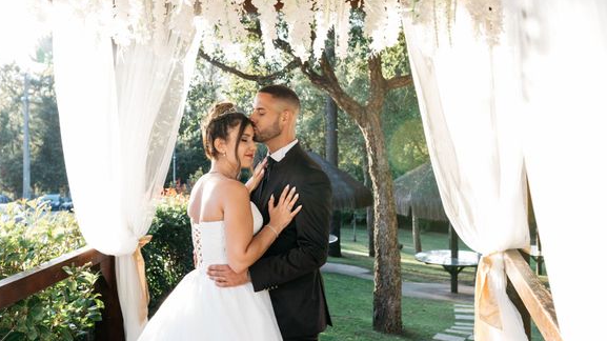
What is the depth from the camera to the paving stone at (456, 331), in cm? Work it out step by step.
Edge pixels: (444, 329), (472, 333)
Physical size across the view ≈ 28.9 cm
Size in pixels = sqrt((472 - 444)^2 + (333 - 329)^2) = 28 px
Focal length ≈ 590 px
Distance = focal length * physical size / size in pixels = 590 * 28.9 / 28 = 609.0 cm
